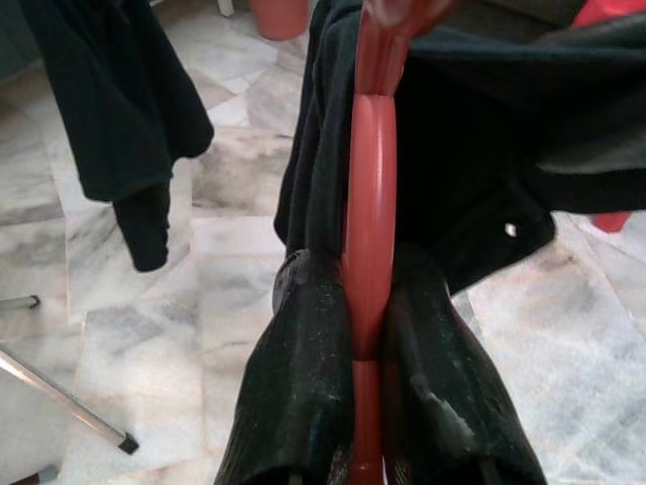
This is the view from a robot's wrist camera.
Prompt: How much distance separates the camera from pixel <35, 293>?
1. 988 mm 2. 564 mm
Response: 1

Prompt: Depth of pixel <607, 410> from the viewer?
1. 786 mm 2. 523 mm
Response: 1

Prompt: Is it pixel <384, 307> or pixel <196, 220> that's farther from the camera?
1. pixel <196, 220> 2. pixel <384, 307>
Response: 1

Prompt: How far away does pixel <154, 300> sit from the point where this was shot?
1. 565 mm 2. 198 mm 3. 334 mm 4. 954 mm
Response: 4

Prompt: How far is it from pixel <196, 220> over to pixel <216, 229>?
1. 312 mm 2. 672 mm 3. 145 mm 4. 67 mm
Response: 4

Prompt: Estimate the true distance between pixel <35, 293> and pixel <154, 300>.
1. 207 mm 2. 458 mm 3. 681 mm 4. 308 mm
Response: 4

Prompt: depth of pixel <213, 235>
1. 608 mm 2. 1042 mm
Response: 2

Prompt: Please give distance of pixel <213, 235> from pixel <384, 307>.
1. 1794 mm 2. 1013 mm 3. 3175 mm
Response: 2

